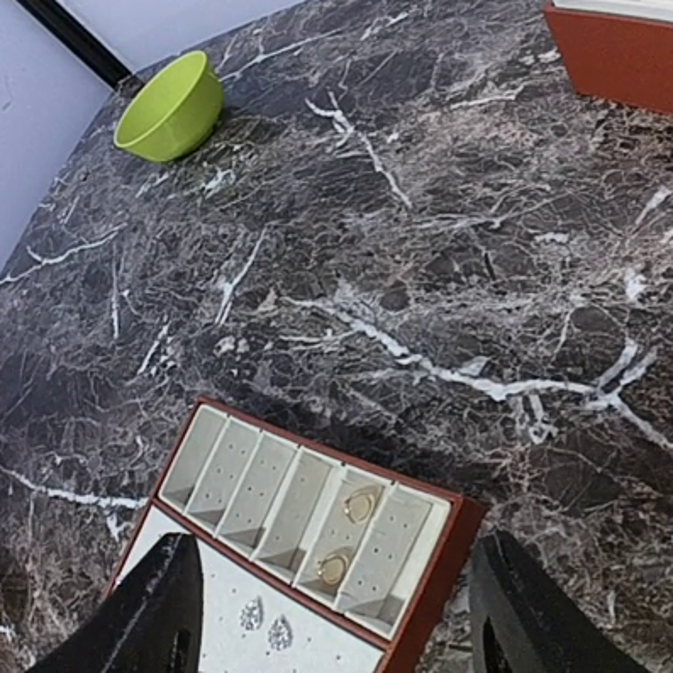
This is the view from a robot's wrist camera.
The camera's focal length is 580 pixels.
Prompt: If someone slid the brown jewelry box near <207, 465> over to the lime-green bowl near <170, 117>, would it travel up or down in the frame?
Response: up

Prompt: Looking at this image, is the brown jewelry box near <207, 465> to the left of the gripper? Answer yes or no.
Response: Yes

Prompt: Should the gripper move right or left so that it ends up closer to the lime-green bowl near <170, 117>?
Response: left

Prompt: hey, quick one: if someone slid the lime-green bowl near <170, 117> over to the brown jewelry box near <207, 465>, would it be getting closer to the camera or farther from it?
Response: closer

